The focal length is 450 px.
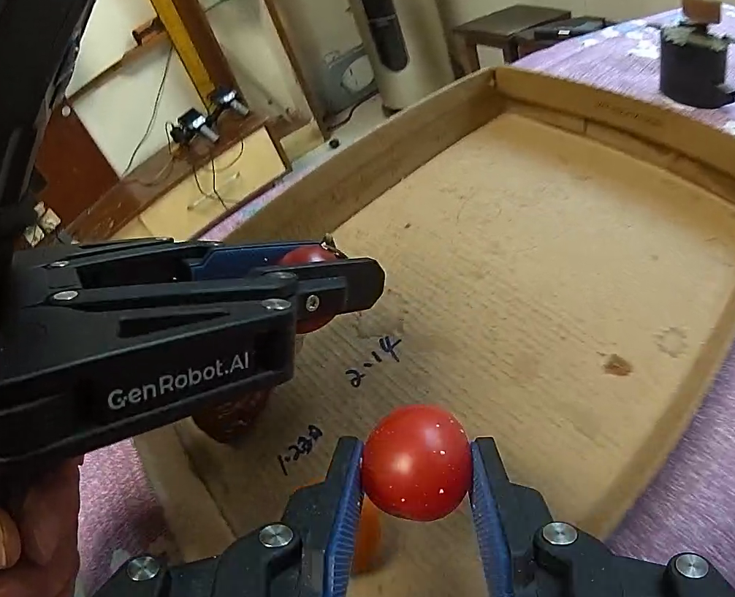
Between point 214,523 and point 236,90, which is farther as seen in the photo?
point 236,90

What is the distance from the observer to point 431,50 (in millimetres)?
1721

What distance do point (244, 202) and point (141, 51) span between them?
2.784ft

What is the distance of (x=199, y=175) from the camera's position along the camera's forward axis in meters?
1.556

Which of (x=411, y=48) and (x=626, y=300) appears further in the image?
(x=411, y=48)

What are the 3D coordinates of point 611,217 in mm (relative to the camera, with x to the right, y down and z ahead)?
(123, -44, 203)

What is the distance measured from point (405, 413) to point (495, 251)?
0.120 metres

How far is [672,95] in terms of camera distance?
0.263m

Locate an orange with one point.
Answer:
(366, 537)

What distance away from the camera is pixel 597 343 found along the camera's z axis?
0.534 feet

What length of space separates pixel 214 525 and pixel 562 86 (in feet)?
0.978

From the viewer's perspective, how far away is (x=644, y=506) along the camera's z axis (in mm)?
119

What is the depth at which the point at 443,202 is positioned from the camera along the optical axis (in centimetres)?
24.5

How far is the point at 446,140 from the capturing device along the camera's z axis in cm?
27.9

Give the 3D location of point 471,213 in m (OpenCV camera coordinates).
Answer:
(0.054, -0.045, 0.231)

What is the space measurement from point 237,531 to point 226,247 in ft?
0.365

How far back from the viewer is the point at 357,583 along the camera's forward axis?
133 mm

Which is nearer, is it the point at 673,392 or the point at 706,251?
the point at 673,392
